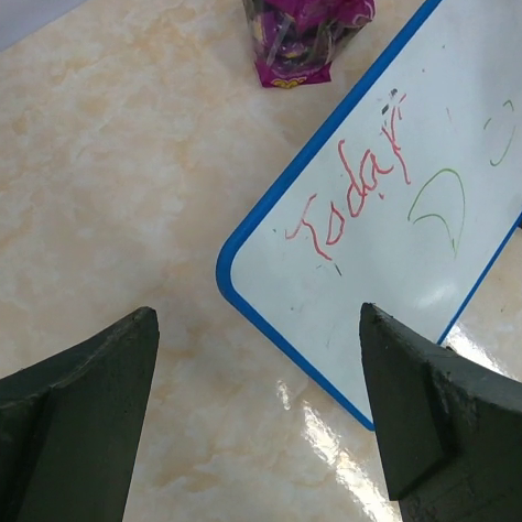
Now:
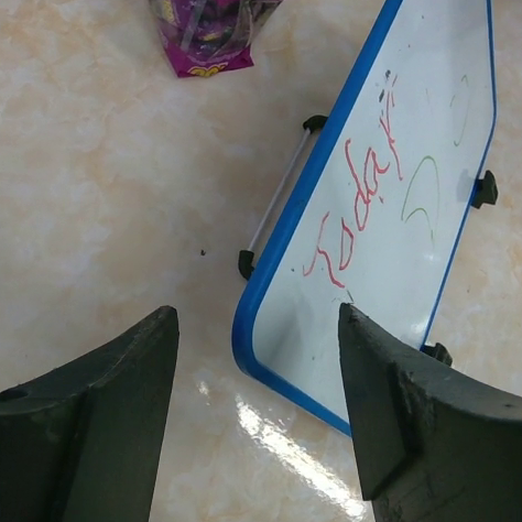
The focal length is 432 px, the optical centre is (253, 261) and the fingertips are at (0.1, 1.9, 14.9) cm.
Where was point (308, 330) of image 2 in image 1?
[288, 284]
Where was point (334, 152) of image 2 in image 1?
[324, 147]
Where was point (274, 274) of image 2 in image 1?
[255, 229]
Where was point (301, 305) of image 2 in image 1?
[281, 261]
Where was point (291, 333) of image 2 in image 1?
[270, 279]
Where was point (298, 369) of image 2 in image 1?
[275, 313]
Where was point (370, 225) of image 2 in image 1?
[366, 215]
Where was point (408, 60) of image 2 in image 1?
[421, 82]
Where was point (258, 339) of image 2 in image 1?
[236, 275]
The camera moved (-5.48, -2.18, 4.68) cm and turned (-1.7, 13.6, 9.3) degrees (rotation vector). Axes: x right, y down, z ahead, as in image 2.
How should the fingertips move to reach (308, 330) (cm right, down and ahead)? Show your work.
Same point in image 1: (288, 284)
Lens distortion: small
Corrected for the turn = (288, 284) rotated by (1.7, -13.6, -9.3) degrees = (188, 274)
Parallax in x = 188 - 308 = -120 px
Pixels from centre = 188 - 253 = -65 px
Depth = (focal length * move right - pixels from centre * move ahead) / parallax = (432 * (-5.48) - (-65) * 4.68) / (-120) = (-2367.36 - (-304.2)) / (-120) = -2063.16 / (-120) = 17.2 cm
Right of the camera = (x - centre x) * depth / focal length = (308 - 253) * 17.2 / 432 = 2.2 cm
Down from the camera = (y - centre y) * depth / focal length = (330 - 261) * 17.2 / 432 = 2.7 cm
Offset = (right, down, depth) - fingertips = (2.2, 2.7, 17.2) - (0.1, 1.9, 14.9) = (2.1, 0.8, 2.3) cm
Would closing now pinch that exact spot? no
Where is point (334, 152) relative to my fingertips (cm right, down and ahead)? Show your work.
Same point in image 1: (324, 147)
Lens distortion: small
Corrected for the turn = (324, 147) rotated by (1.7, -13.6, -9.3) degrees = (201, 132)
Parallax in x = 201 - 334 = -133 px
Pixels from centre = 201 - 253 = -52 px
Depth = (focal length * move right - pixels from centre * move ahead) / parallax = (432 * (-5.48) - (-52) * 4.68) / (-133) = (-2367.36 - (-243.36)) / (-133) = -2124 / (-133) = 16.0 cm
Right of the camera = (x - centre x) * depth / focal length = (334 - 253) * 16.0 / 432 = 3.0 cm
Down from the camera = (y - centre y) * depth / focal length = (152 - 261) * 16.0 / 432 = -4.0 cm
Offset = (right, down, depth) - fingertips = (3.0, -4.0, 16.0) - (0.1, 1.9, 14.9) = (2.9, -5.9, 1.1) cm
Would closing now pinch that exact spot? no
